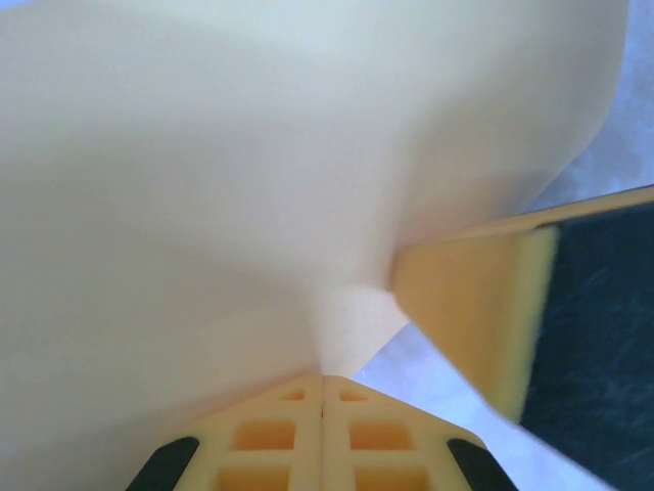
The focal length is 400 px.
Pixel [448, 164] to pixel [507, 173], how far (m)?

0.027 metres

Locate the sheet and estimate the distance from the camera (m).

[257, 184], 0.095 metres

